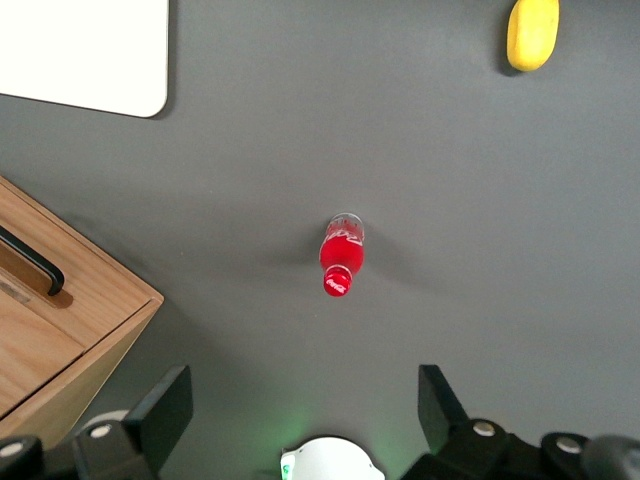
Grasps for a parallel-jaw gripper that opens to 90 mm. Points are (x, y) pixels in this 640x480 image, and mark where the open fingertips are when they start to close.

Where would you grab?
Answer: [[316, 268], [361, 275]]

